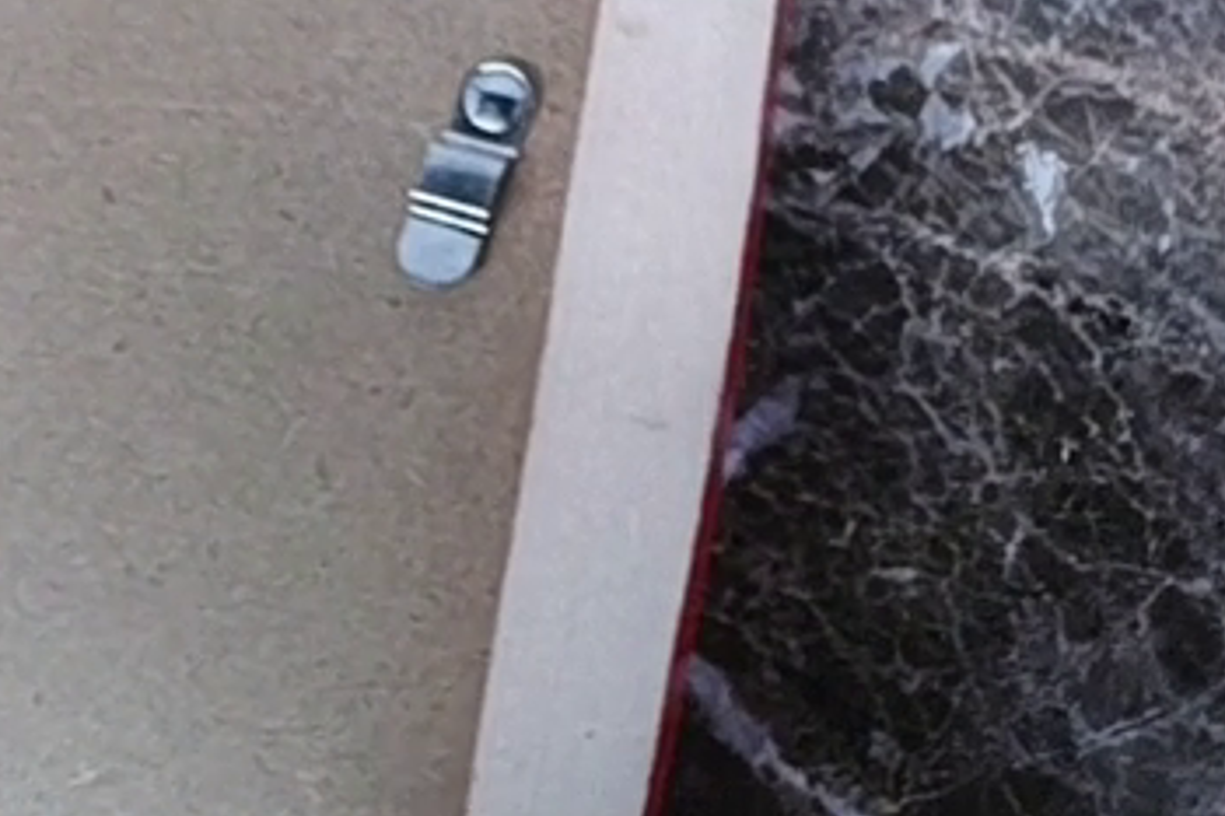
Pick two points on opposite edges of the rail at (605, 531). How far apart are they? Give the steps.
Actual span ≈ 1.7 cm
Opposite edges: (517, 517), (696, 547)
Span in the image = √((696 − 517)² + (547 − 517)²) = 181 px
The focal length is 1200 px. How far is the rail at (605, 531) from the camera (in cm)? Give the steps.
Depth = focal length × actual span / span in the image = 1200 × 1.7 / 181 = 11.3 cm
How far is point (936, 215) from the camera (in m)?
0.11
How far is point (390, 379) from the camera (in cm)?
11.9
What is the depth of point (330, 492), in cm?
12.0
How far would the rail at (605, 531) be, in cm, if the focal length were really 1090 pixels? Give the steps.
Depth = focal length × actual span / span in the image = 1090 × 1.7 / 181 = 10.2 cm
